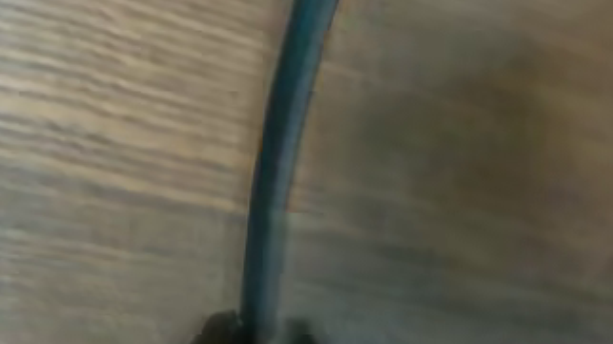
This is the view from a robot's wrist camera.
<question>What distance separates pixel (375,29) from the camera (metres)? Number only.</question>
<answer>0.147</answer>
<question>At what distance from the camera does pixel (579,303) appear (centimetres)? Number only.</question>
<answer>18.5</answer>
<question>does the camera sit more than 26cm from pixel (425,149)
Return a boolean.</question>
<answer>false</answer>
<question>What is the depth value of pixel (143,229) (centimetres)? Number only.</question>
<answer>14.2</answer>
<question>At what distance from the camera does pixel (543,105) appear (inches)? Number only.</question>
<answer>6.5</answer>
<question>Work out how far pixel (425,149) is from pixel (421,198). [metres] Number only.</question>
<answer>0.013</answer>
